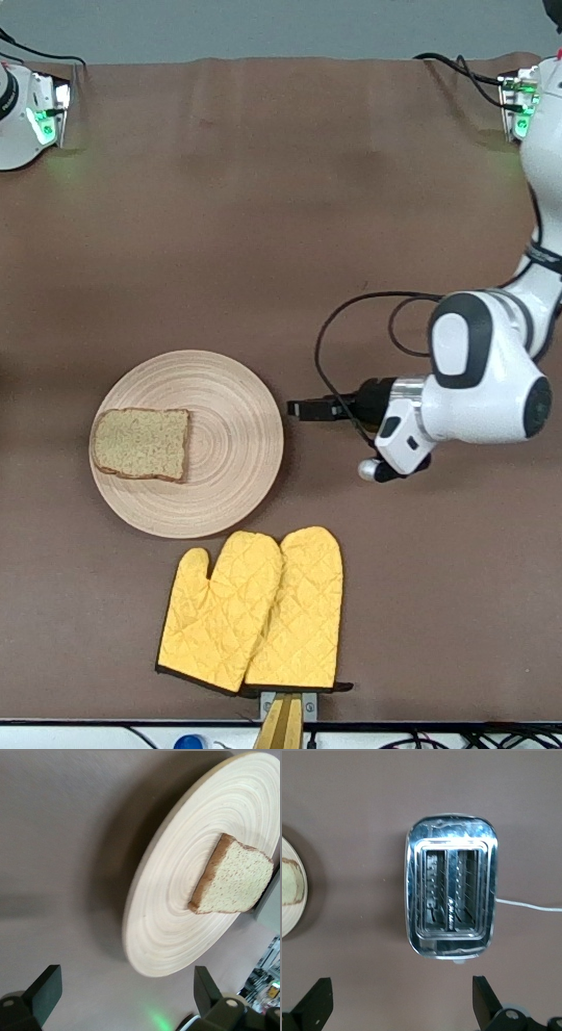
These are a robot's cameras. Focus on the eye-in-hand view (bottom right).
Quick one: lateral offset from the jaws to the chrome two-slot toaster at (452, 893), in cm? right by 7.1 centimeters
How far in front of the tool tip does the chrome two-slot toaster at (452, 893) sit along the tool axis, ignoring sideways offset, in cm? approximately 24.0 centimeters
